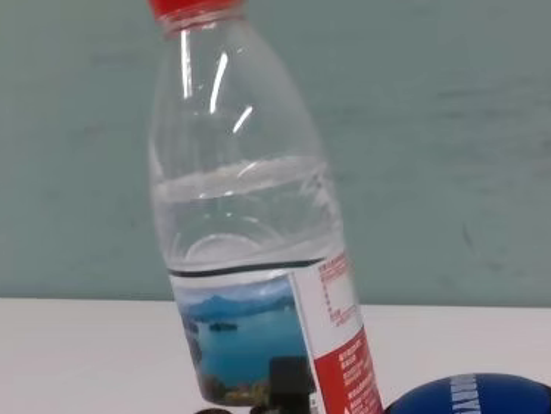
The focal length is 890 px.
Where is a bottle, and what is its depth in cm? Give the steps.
Pixel: (246, 214)
Opposite edges: (158, 240), (336, 201)
Size in pixels = sqrt((336 - 158)^2 + (240 - 201)^2) = 182 px
Real size: about 6.1 cm
Distance = focal length * real size / size in pixels = 890 * 6.1 / 182 = 29.8 cm
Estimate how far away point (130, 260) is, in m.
0.796
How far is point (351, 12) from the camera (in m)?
0.577
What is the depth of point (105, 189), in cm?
78.6
